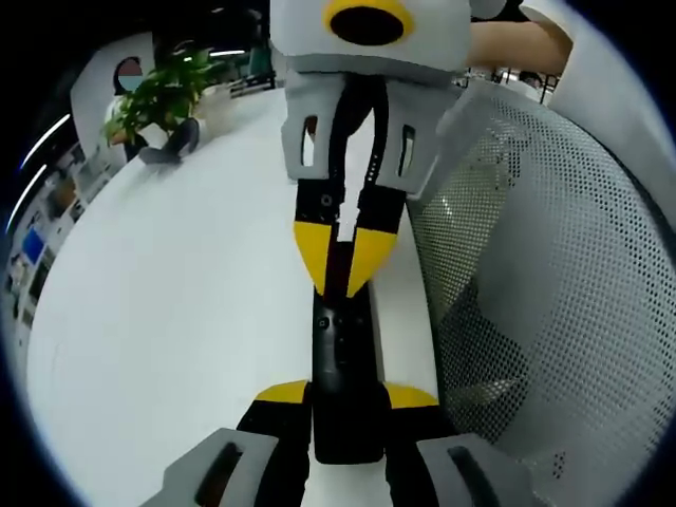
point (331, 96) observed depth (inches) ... 4
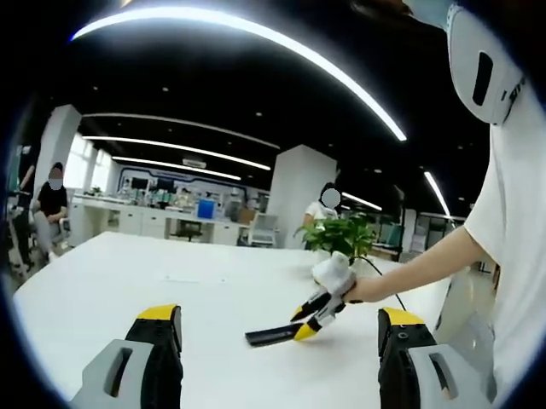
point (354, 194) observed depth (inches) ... 166
